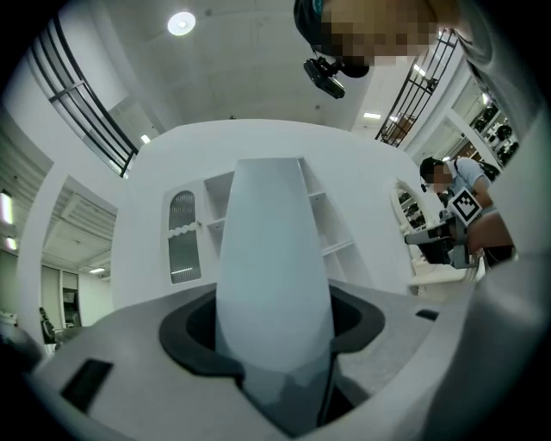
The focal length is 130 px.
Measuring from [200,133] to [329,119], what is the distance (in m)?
4.88

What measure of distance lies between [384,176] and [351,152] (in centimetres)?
46.9

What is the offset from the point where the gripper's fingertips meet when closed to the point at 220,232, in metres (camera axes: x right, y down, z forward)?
(-0.339, 0.036, 0.641)

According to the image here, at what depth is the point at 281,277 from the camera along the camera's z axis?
0.235 ft

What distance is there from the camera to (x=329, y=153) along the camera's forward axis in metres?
1.27

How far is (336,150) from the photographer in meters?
1.31

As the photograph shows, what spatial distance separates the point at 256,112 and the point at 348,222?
15.018ft

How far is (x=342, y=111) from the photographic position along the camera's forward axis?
372.4 centimetres

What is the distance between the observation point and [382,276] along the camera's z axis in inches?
28.93

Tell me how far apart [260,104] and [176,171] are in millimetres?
3874

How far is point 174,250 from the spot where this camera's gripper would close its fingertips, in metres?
0.71

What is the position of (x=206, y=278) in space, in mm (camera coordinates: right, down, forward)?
(-312, 272, 515)

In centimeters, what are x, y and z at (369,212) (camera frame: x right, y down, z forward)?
(79.9, -5.1, 96.7)

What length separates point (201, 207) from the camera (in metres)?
0.66

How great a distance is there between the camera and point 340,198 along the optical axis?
101.6cm

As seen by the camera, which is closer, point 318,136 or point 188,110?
point 318,136

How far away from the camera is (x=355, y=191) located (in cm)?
105.5

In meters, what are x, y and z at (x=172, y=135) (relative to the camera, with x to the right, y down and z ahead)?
(-1.641, -1.320, 1.544)

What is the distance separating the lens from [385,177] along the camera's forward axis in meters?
1.17

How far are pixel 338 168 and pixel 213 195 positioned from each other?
1162 millimetres

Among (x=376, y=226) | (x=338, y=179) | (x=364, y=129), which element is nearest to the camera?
(x=376, y=226)

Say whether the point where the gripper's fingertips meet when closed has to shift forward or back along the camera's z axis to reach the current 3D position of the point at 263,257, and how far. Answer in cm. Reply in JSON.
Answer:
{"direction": "back", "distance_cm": 3.2}

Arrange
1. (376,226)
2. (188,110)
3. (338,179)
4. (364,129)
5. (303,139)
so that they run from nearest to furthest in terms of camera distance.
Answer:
(376,226) < (338,179) < (303,139) < (188,110) < (364,129)

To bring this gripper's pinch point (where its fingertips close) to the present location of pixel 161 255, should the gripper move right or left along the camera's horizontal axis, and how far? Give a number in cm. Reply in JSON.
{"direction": "left", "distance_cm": 60.4}

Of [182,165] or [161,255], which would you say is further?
[182,165]

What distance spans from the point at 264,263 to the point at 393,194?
1.54 metres

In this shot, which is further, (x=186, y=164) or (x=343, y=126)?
(x=343, y=126)
